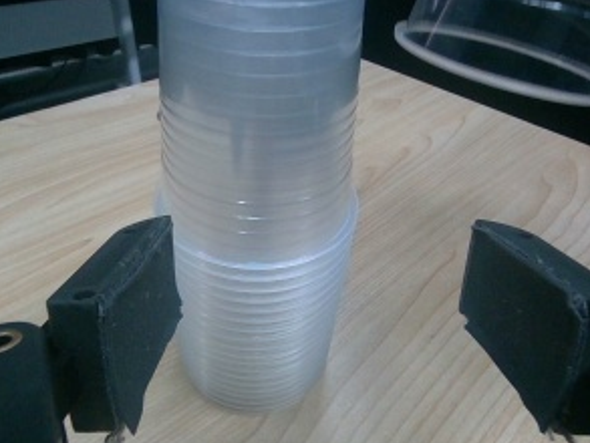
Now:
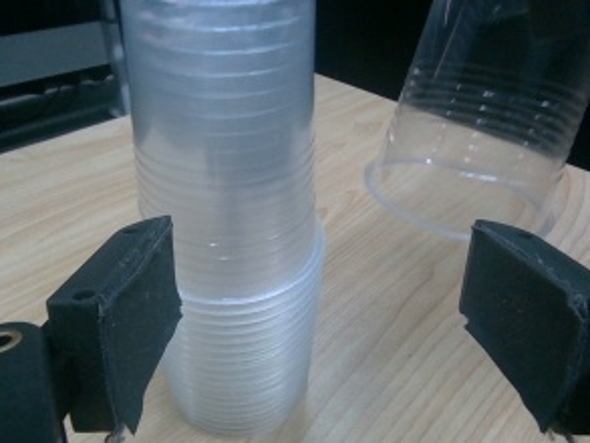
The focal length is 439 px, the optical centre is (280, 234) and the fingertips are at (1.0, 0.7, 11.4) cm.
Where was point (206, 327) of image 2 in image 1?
[227, 293]
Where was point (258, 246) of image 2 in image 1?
[289, 207]
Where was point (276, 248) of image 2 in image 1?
[308, 211]
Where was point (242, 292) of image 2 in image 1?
[269, 257]
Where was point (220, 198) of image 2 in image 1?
[250, 161]
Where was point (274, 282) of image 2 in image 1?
[304, 249]
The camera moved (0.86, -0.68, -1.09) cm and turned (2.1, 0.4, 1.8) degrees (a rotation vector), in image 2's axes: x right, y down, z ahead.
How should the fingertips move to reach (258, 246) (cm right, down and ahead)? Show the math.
In image 1: (289, 207)
Lens distortion: small
Corrected for the turn = (289, 207) rotated by (-2.1, -0.4, -1.8) degrees = (285, 223)
Disparity in x = 285 - 258 = 27 px
Pixels from centre = 285 - 280 = 5 px
Depth = (focal length * move right - pixels from centre * move ahead) / disparity = (439 * 0.86 - 5 * (-1.09)) / 27 = (377.54 - (-5.45)) / 27 = 382.99 / 27 = 14.2 cm
Right of the camera = (x - centre x) * depth / focal length = (258 - 280) * 14.2 / 439 = -0.7 cm
Down from the camera = (y - centre y) * depth / focal length = (246 - 234) * 14.2 / 439 = 0.4 cm
From the fingertips = (right, down, depth) - fingertips = (-0.7, 0.4, 14.2) - (1.0, 0.7, 11.4) = (-1.7, -0.3, 2.8) cm
Between the fingers? no
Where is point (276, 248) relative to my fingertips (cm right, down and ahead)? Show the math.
In image 1: (308, 211)
Lens distortion: small
Corrected for the turn = (308, 211) rotated by (-2.1, -0.4, -1.8) degrees = (304, 226)
Disparity in x = 304 - 276 = 28 px
Pixels from centre = 304 - 280 = 24 px
Depth = (focal length * move right - pixels from centre * move ahead) / disparity = (439 * 0.86 - 24 * (-1.09)) / 28 = (377.54 - (-26.16)) / 28 = 403.7 / 28 = 14.4 cm
Right of the camera = (x - centre x) * depth / focal length = (276 - 280) * 14.4 / 439 = -0.1 cm
Down from the camera = (y - centre y) * depth / focal length = (248 - 234) * 14.4 / 439 = 0.5 cm
From the fingertips = (right, down, depth) - fingertips = (-0.1, 0.5, 14.4) - (1.0, 0.7, 11.4) = (-1.1, -0.2, 3.0) cm
Between the fingers? no
